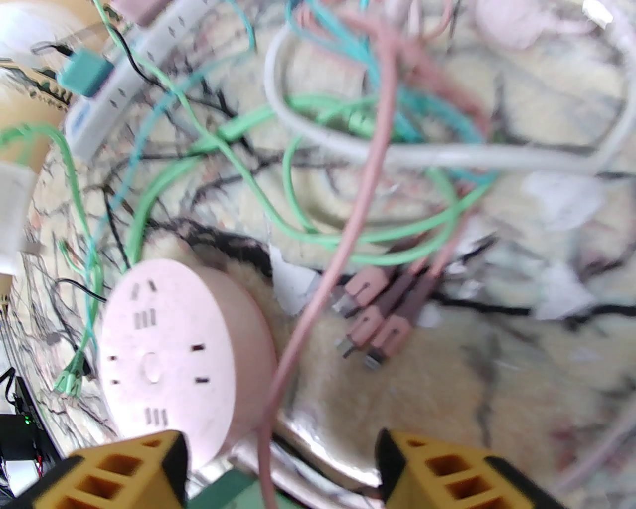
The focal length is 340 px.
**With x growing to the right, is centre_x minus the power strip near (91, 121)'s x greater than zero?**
yes

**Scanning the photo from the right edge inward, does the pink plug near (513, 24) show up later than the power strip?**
no

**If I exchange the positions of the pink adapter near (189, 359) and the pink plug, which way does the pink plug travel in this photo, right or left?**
left

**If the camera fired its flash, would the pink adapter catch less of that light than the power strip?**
no

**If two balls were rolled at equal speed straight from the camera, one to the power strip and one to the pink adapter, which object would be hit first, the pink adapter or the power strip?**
the pink adapter

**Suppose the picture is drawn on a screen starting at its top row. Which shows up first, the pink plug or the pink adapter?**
the pink plug

